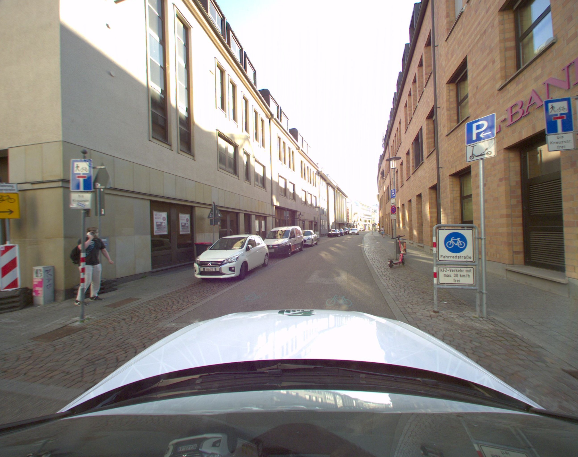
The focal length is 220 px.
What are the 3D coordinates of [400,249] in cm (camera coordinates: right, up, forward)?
(441, -91, 884)

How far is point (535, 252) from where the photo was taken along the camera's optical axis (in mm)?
5487

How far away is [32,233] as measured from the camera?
5.64m

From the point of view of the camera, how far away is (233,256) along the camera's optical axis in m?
7.04

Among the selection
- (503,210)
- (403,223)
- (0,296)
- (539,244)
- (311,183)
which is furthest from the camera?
(311,183)

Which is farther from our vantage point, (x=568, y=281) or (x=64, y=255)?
(x=64, y=255)

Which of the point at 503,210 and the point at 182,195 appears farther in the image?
the point at 182,195

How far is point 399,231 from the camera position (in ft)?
74.3

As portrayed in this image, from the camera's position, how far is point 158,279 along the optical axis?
23.8 ft

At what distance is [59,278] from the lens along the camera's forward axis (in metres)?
5.49

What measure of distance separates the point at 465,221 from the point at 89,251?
12252 millimetres

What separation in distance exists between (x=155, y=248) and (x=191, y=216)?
7.53 ft

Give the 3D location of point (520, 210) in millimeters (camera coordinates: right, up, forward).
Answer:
(6179, 444, 5883)

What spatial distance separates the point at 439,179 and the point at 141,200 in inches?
474

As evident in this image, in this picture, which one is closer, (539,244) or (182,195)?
(539,244)

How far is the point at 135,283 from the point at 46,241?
232cm

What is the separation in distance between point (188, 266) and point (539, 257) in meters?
11.6

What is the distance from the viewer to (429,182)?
456 inches

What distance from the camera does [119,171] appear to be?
22.4 ft

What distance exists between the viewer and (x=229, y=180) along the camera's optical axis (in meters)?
13.1

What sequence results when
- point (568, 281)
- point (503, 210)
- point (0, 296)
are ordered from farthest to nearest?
point (0, 296)
point (503, 210)
point (568, 281)

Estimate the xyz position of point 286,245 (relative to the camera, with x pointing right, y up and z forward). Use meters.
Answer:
(-0.36, -1.02, 12.42)

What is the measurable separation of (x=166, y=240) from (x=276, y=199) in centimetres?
1320
